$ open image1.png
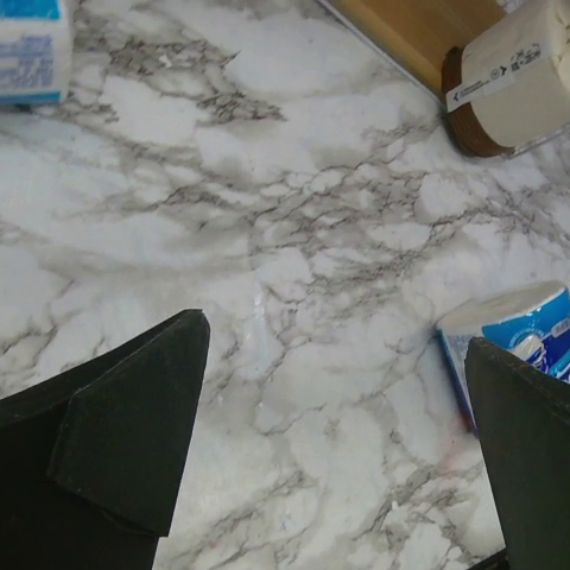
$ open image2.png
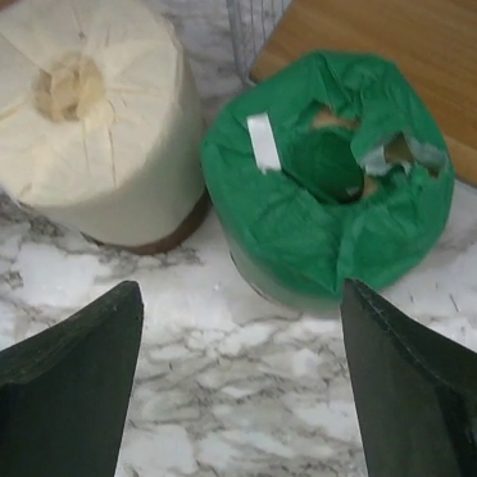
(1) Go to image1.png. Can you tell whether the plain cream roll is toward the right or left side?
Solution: right
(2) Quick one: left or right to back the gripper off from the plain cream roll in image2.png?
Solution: right
